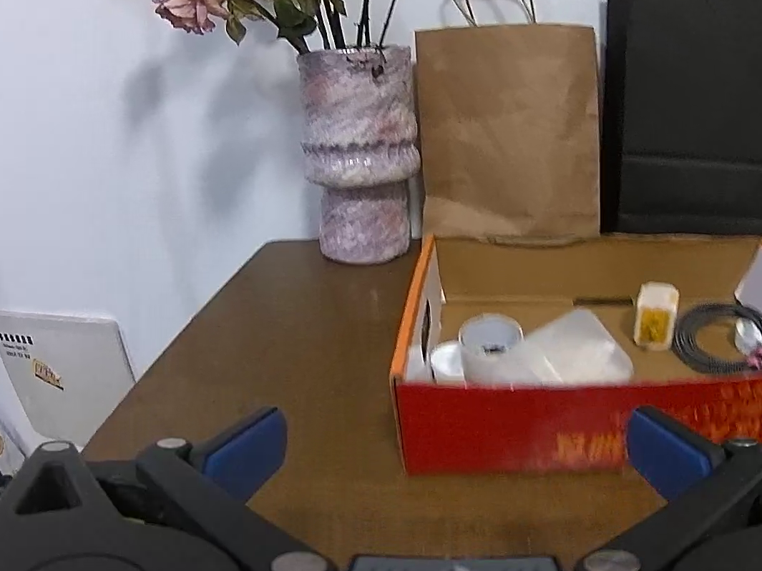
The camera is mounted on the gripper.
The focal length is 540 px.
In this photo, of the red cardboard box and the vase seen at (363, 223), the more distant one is the vase.
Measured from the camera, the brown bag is 0.564 meters away.
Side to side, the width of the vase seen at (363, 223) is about 0.102 meters.
